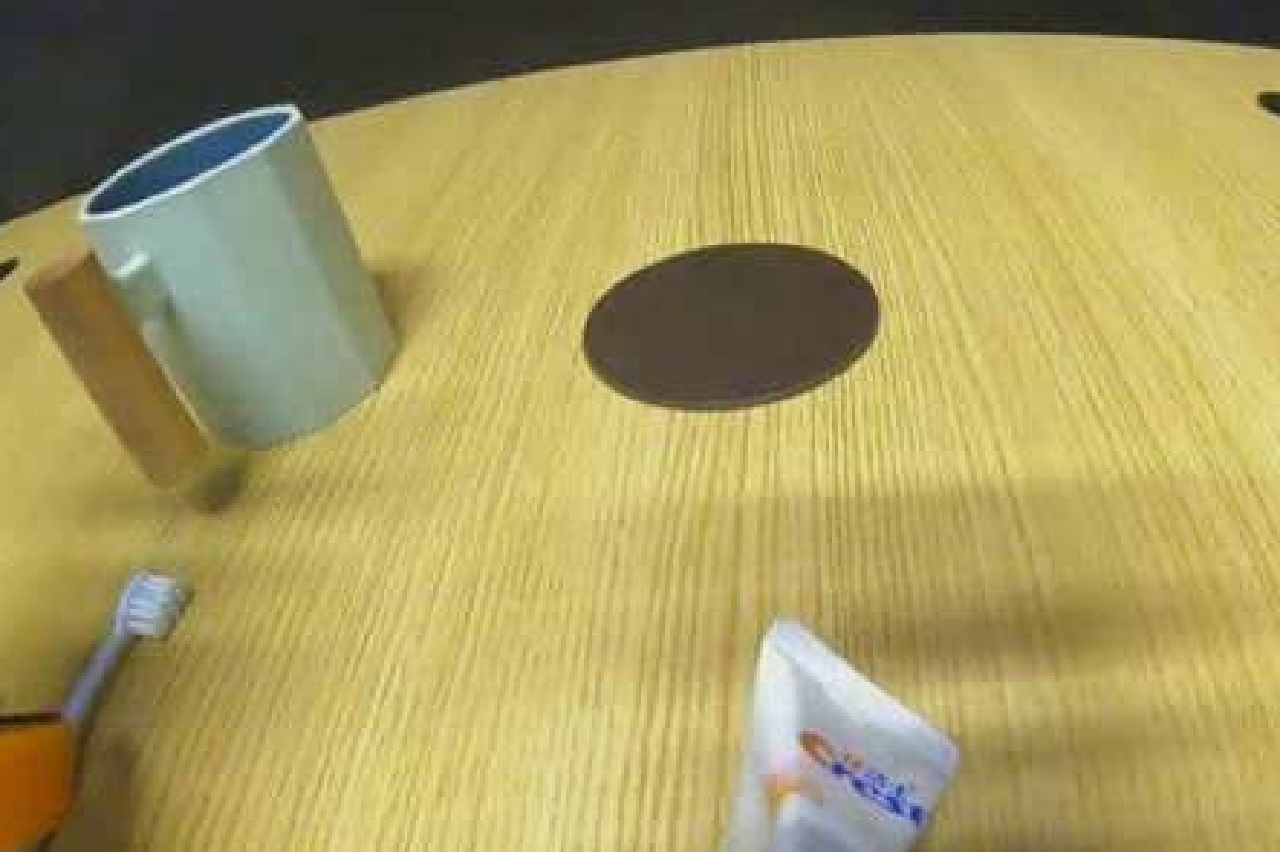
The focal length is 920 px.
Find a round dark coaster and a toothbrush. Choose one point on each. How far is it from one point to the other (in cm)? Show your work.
Round dark coaster: at (729, 327), depth ≈ 26.8 cm
Toothbrush: at (151, 602), depth ≈ 21.7 cm
Gap in the image plane ≈ 18.2 cm
Depth gap = 26.8 - 21.7 = 5.1 cm
Total distance = √(gap in the image plane² + depth gap²) = √(18.2² + 5.1²) = 18.9 cm
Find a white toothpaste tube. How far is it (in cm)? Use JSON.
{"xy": [845, 775], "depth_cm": 15.2}
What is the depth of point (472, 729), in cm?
18.8
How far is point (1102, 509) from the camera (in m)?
0.202
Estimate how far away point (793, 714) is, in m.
0.157
